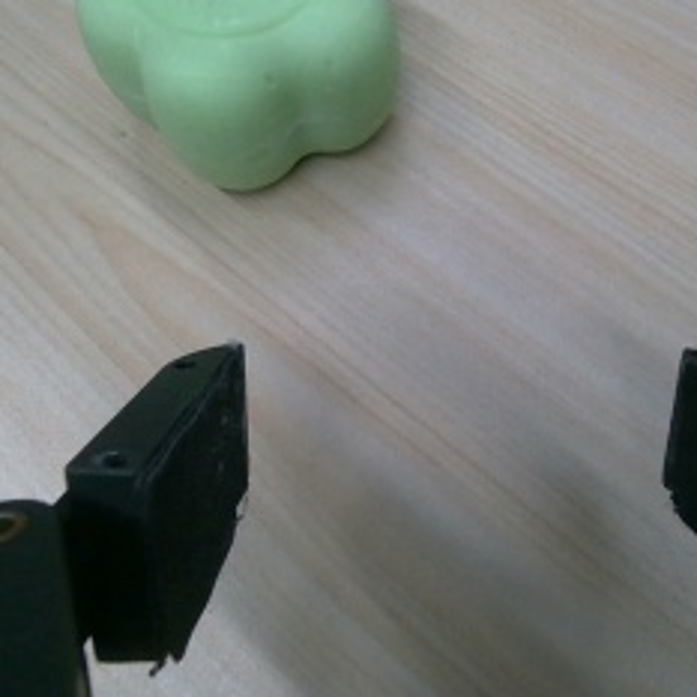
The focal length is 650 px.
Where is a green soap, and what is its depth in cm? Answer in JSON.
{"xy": [252, 61], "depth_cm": 11.7}
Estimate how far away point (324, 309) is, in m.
0.138
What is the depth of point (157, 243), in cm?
14.4
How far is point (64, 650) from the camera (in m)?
0.049
